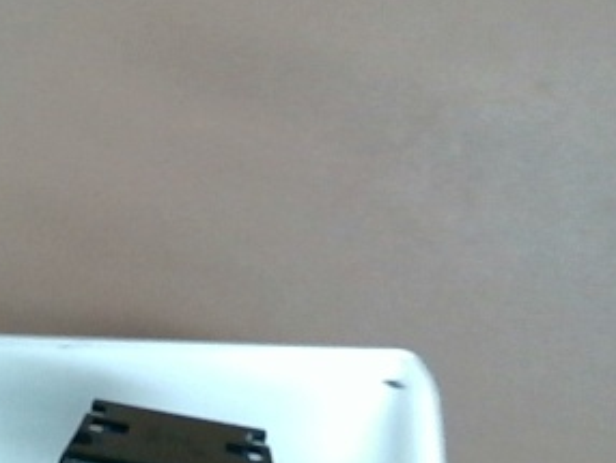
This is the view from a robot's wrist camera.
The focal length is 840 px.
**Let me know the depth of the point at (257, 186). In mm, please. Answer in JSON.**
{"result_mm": 449}

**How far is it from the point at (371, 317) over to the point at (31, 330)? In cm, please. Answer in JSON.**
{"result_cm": 18.8}

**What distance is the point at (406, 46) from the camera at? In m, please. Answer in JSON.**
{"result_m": 0.448}

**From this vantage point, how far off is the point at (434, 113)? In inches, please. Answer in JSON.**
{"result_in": 17.6}

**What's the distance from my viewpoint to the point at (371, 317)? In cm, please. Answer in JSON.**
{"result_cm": 44.6}

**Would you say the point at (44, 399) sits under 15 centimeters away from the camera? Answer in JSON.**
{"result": false}

